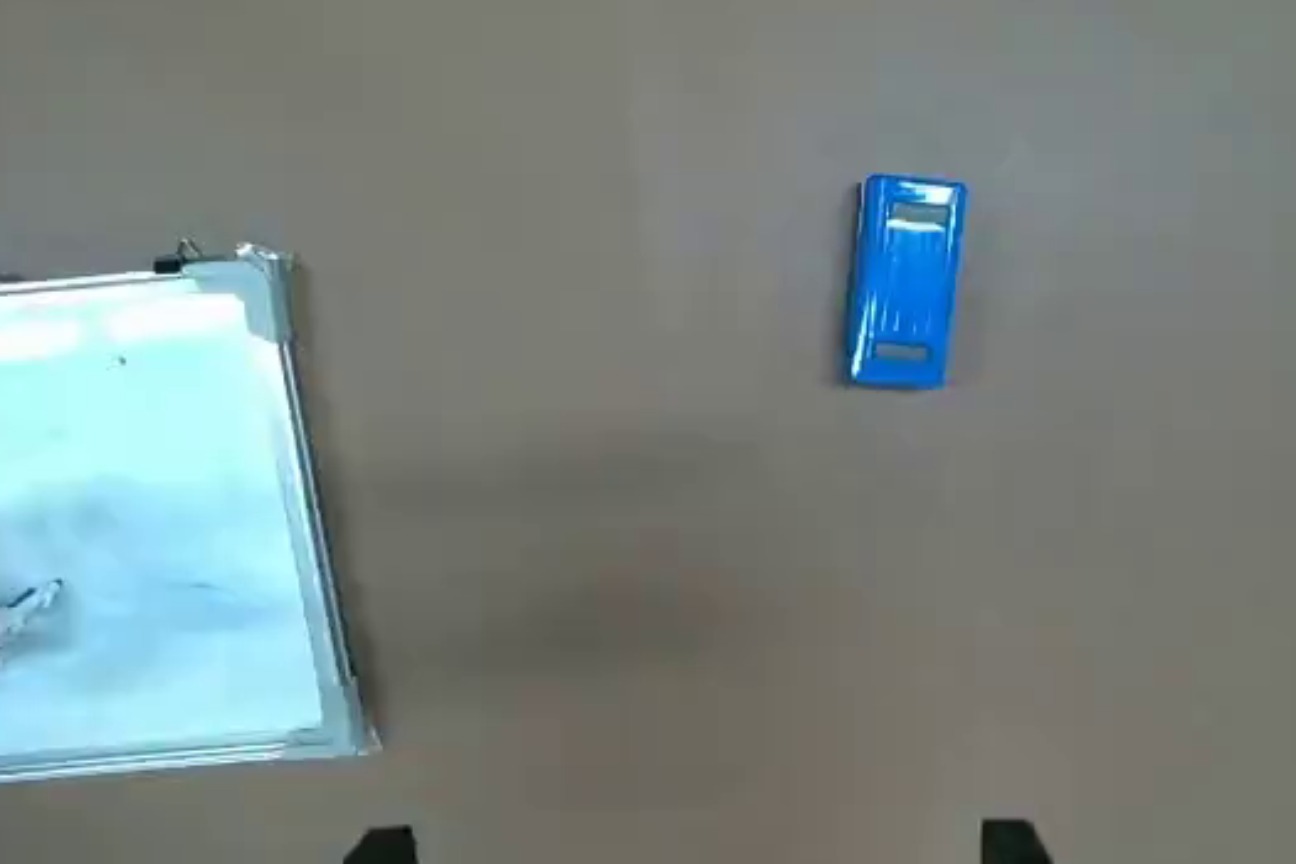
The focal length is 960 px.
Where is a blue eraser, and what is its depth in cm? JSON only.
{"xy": [914, 216], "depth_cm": 49.8}
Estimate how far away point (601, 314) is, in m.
0.538
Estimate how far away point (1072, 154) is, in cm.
52.0
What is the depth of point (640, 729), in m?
0.587
